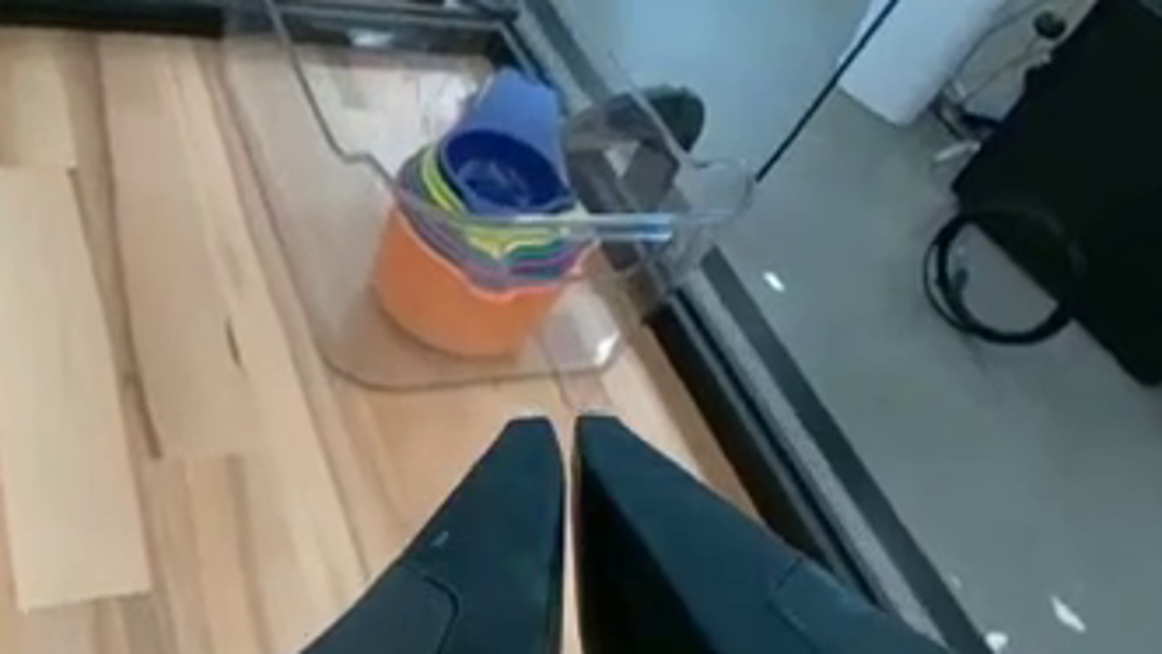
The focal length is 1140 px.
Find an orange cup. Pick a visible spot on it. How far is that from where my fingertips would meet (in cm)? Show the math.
Where the fingertips would meet: pixel (580, 459), depth ≈ 10.9 cm
Orange cup: pixel (463, 316), depth ≈ 46.3 cm
Forward = object depth - fingertip depth = 46.3 - 10.9 = 35.4 cm
Right of the fingertips ≈ -1.3 cm
Down from the fingertips ≈ 0.2 cm
Straight-line distance = √(forward² + right² + down²) = √(35.4² + (-1.3)² + 0.2²) = 35.4 cm
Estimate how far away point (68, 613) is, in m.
0.355
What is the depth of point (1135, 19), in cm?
219.3
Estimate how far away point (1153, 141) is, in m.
2.188
